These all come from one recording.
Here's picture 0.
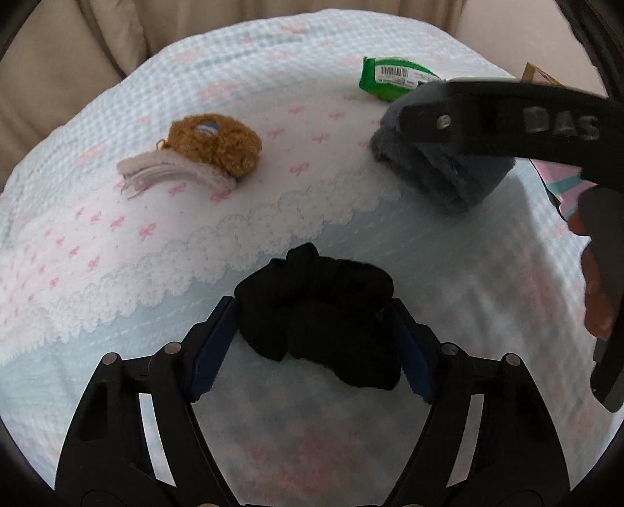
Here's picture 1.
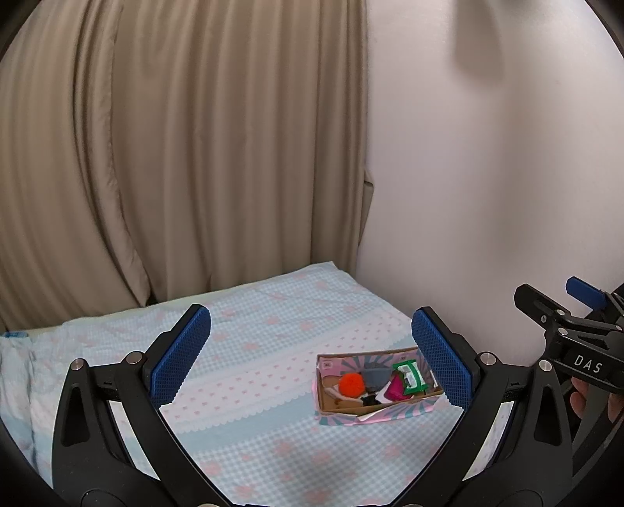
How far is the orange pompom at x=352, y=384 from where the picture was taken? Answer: ~20.3 inches
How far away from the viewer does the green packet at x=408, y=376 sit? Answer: ~19.6 inches
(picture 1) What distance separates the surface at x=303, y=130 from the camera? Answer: ~34.6 inches
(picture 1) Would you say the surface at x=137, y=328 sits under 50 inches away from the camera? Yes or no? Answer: yes
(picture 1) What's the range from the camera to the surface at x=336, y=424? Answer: ~17.3 inches
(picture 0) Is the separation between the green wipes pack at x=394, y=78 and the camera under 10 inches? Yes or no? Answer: yes
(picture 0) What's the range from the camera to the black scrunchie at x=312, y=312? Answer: ~3.9 inches
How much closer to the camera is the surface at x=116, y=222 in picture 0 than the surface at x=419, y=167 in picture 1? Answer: 25.4 inches
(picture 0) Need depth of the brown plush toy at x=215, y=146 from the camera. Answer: ~5.0 inches
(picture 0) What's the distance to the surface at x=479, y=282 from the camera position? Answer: ~4.6 inches
